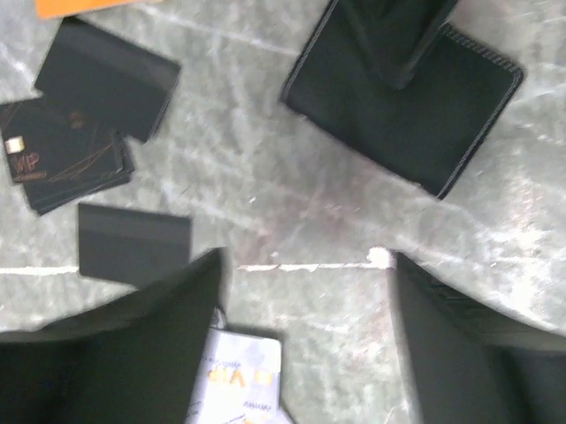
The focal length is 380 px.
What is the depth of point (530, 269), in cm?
21.4
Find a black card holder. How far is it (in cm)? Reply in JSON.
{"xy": [416, 127], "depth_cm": 19.4}
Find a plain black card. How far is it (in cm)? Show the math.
Position in the image: (102, 75)
Edges: (91, 114), (124, 40)
Size in pixels = sqrt((124 - 91)^2 + (114 - 40)^2) = 81 px
Actual size: about 5.0 cm
Depth = focal length * actual size / size in pixels = 380 * 5.0 / 81 = 23.5 cm
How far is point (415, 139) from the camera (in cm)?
19.5
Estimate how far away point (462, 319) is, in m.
0.08
